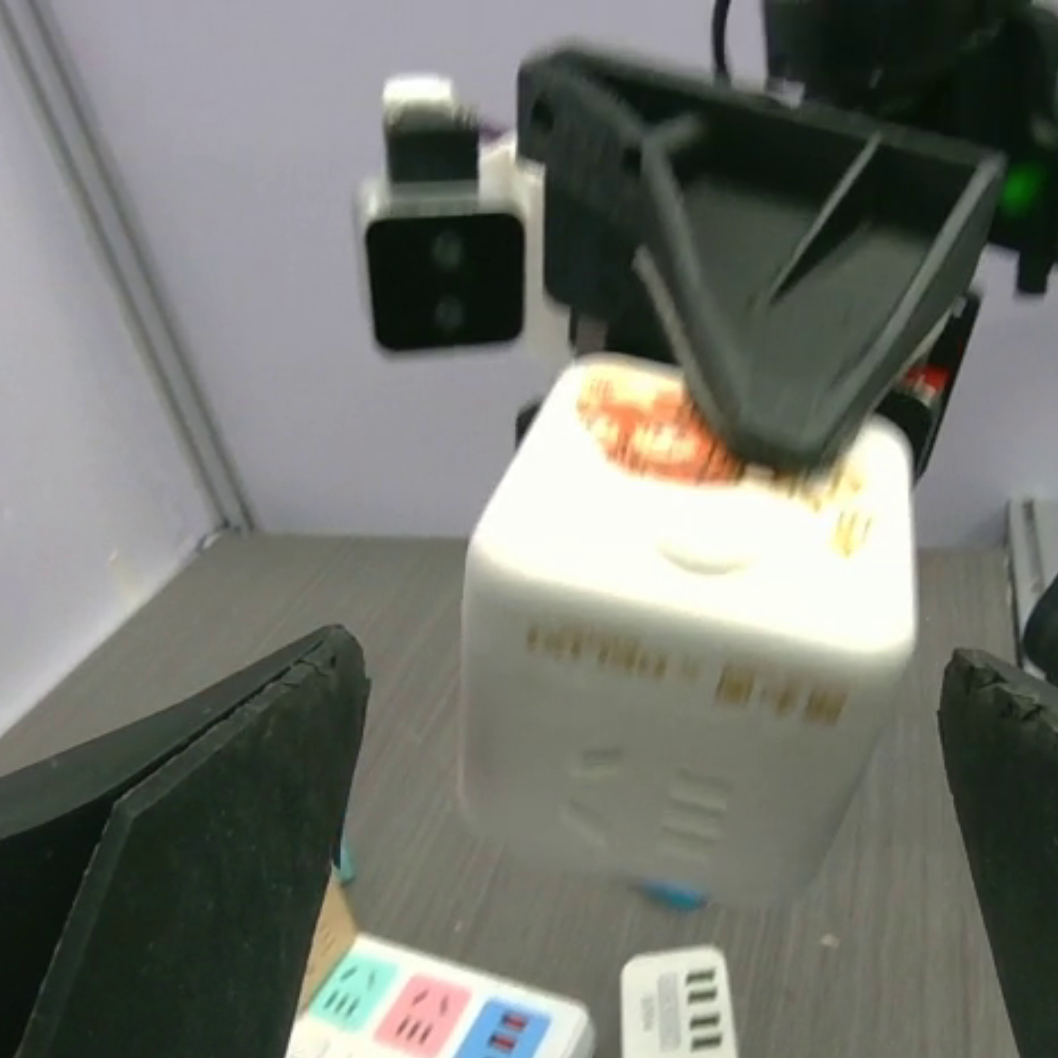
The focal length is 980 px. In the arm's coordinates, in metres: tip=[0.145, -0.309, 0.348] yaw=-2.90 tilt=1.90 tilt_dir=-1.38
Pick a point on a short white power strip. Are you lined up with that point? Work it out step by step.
Short white power strip: pixel (675, 986)
Where the gripper would land if it went straight down: (651, 668)
Gap right in the picture ≈ -0.038 m (as if seen from straight overhead; perspective puts the point's pixel right of the landing spot)
Gap up in the picture ≈ 0.160 m (as if seen from straight overhead; perspective puts the point's pixel below the landing spot)
Picture right, in the arm's axes = (cos(yaw), sin(yaw)) = (cos(-2.90), sin(-2.90)) = (-0.971, -0.239)
Picture up, in the arm's axes = (-sin(yaw), cos(yaw)) = (0.239, -0.971)
Move = gap right · picture right + gap up · picture up = -0.038 · (-0.971, -0.239) + 0.160 · (0.239, -0.971) = (0.075, -0.146) m
Target = tip + move = (0.145, -0.309) + (0.075, -0.146) = (0.220, -0.455) m
Length of the move = √(0.075² + (-0.146)²) = 0.164 m
Lined up (within 0.02 m)? 0.164 ≥ 0.02, so no
